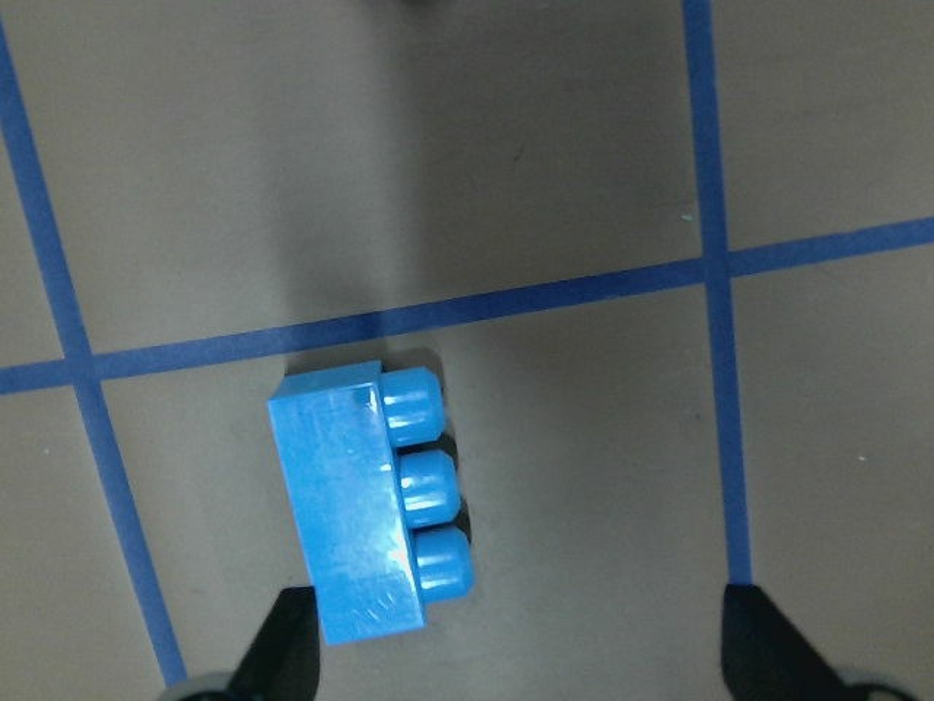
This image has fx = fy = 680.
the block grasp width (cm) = 5.6
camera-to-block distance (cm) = 23.0
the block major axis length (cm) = 9.5
